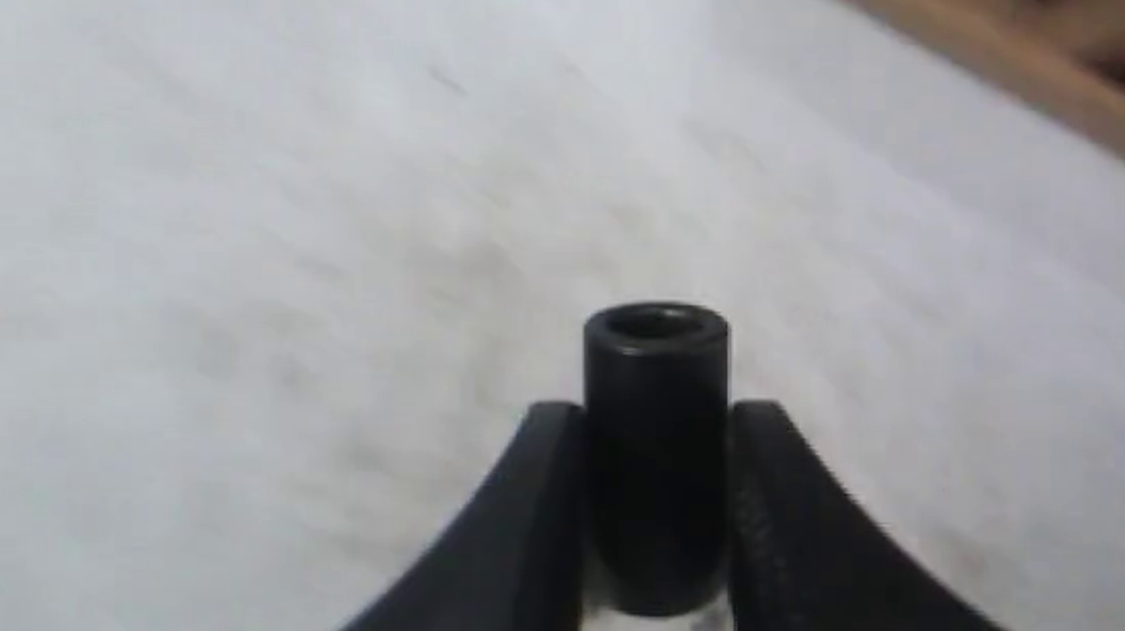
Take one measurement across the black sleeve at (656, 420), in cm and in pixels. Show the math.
Actual size ≈ 3.5 cm
Edge pixels: (656, 302), (656, 617)
Size in pixels = 617 - 302 = 315 px
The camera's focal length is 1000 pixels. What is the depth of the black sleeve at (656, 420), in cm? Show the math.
Depth = focal length × actual size / size in pixels = 1000 × 3.5 / 315 = 11.1 cm
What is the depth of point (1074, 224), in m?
0.278
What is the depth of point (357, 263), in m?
0.350
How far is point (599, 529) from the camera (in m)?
0.113
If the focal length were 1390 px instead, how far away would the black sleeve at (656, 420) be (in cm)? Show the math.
Depth = focal length × actual size / size in pixels = 1390 × 3.5 / 315 = 15.4 cm
